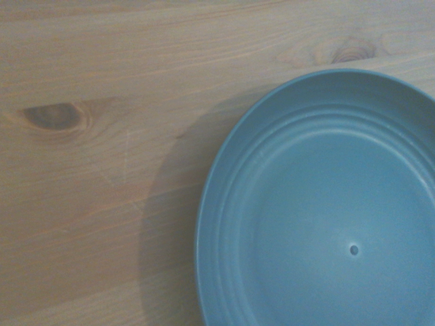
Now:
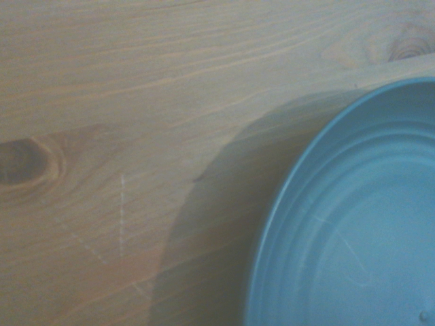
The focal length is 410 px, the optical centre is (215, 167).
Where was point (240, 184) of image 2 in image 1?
[210, 143]
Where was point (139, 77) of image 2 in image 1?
[142, 68]
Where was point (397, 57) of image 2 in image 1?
[339, 61]
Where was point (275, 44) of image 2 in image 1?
[241, 49]
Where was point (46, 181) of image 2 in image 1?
[78, 130]
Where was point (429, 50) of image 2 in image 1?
[368, 57]
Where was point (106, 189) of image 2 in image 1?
[116, 138]
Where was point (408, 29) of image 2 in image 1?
[349, 41]
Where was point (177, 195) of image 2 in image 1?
[165, 146]
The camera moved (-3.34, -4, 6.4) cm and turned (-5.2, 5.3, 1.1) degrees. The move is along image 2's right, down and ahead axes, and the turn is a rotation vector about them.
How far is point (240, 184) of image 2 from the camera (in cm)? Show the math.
In image 1: (210, 143)
Lens distortion: small
With the camera's turn undone = (210, 143) rotated by (5.2, -5.3, -1.1) degrees = (171, 106)
Parallax in y = 106 - 184 = -78 px
Pixels from centre = 106 - 167 = -61 px
Depth = (focal length * move down - pixels from centre * move ahead) / parallax = (410 * (-4) - (-61) * 6.4) / (-78) = (-1640 - (-390.4)) / (-78) = -1249.6 / (-78) = 16.0 cm
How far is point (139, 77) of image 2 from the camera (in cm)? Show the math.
In image 1: (142, 68)
Lens distortion: small
With the camera's turn undone = (142, 68) rotated by (5.2, -5.3, -1.1) degrees = (97, 27)
Parallax in y = 27 - 77 = -50 px
Pixels from centre = 27 - 167 = -140 px
Depth = (focal length * move down - pixels from centre * move ahead) / parallax = (410 * (-4) - (-140) * 6.4) / (-50) = (-1640 - (-896)) / (-50) = -744 / (-50) = 14.9 cm
